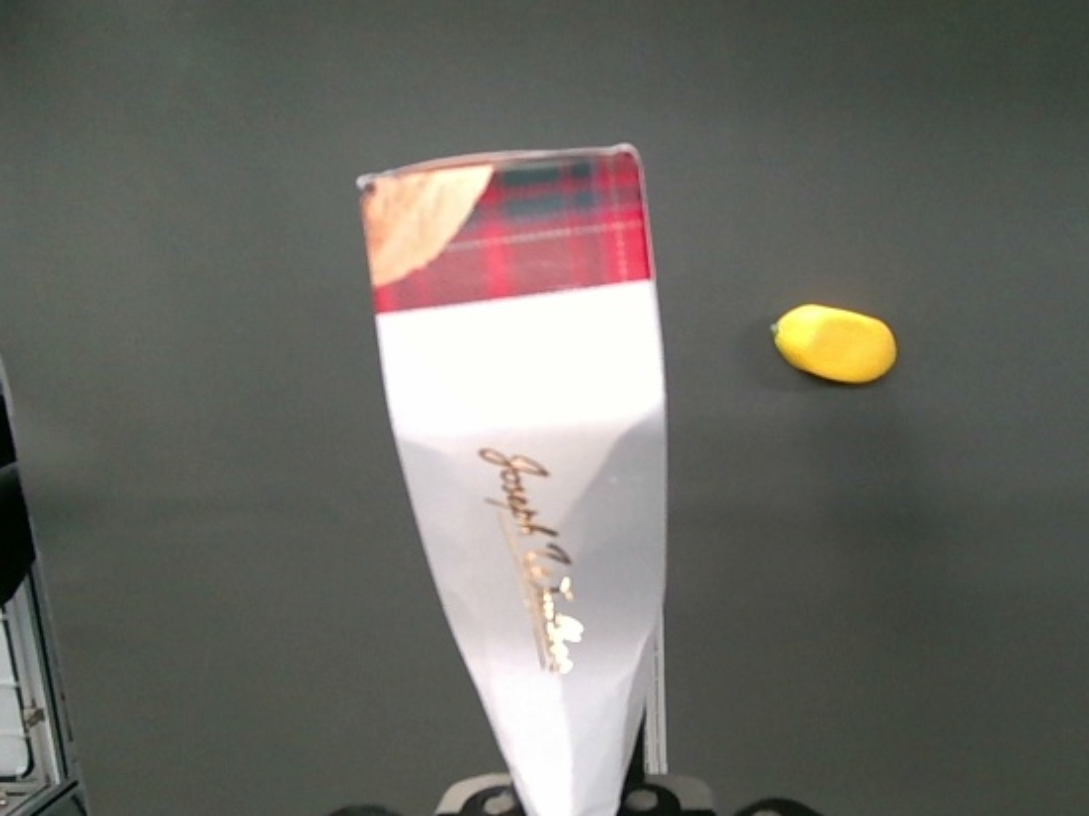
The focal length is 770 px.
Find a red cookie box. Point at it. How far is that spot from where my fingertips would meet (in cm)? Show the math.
Where the fingertips would meet: at (581, 730), depth ≈ 16.3 cm
Red cookie box: at (524, 536), depth ≈ 10.9 cm
Forward = object depth - fingertip depth = 10.9 - 16.3 = -5.4 cm
Right of the fingertips ≈ -0.4 cm
Down from the fingertips ≈ -4.5 cm
Total distance = sqrt(forward^2 + right^2 + down^2) = sqrt((-5.4)^2 + (-0.4)^2 + (-4.5)^2) = 7.0 cm
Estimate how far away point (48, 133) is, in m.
0.544
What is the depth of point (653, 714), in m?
0.607
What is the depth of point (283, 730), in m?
0.629
